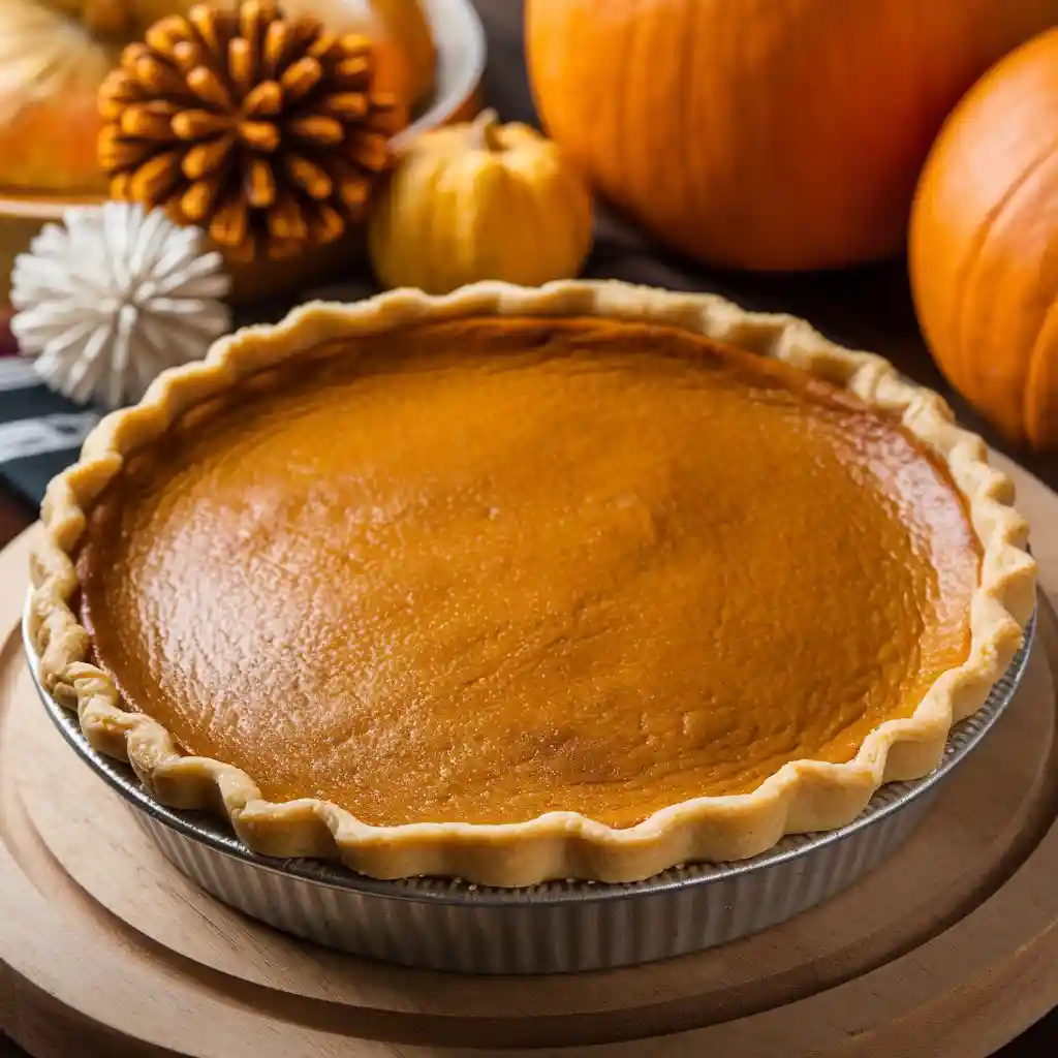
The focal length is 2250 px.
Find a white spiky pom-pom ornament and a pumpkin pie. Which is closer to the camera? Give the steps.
White spiky pom-pom ornament: at (117, 300), depth: about 71.3 cm
Pumpkin pie: at (527, 586), depth: about 58.3 cm
Compare the depths: 58.3 < 71.3
Closer: pumpkin pie
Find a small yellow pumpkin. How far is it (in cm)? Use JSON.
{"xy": [480, 211], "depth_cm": 73.6}
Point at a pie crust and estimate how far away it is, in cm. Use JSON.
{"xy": [548, 830], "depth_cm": 49.9}
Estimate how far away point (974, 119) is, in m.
0.687
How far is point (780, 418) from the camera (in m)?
0.645
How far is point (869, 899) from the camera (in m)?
0.546
